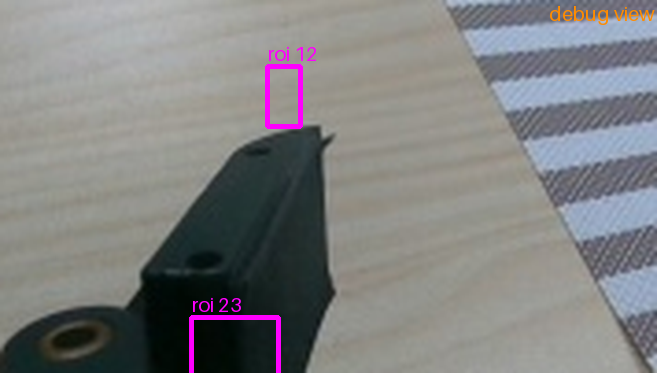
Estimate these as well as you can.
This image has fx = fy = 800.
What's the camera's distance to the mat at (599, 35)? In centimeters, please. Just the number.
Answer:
25.2
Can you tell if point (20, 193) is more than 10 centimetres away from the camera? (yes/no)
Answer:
yes
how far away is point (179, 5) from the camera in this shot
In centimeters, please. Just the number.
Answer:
23.6
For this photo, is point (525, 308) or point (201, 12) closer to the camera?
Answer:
point (525, 308)
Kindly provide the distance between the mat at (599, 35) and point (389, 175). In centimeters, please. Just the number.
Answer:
9.8
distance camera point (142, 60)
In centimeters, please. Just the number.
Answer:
22.1
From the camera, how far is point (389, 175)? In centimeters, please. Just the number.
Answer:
20.7
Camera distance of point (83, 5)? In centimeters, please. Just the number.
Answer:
23.2
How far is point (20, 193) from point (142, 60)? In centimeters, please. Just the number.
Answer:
4.9
